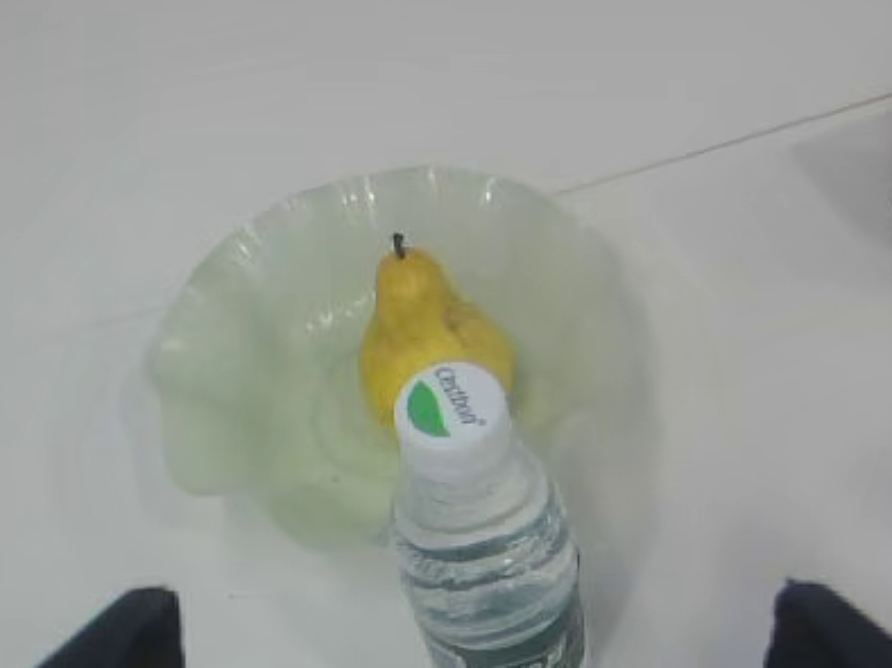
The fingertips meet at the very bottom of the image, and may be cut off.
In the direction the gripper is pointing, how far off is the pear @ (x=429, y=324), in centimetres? 34.8 cm in the pointing direction.
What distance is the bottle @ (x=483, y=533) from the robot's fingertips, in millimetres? About 209 mm.
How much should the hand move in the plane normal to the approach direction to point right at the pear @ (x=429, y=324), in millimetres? To center the pear @ (x=429, y=324) on the tool axis, the gripper moves 14 mm to the left and 78 mm down.
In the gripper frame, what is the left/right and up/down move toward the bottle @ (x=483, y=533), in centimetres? You'd move 0.6 cm to the right and 8.9 cm down.
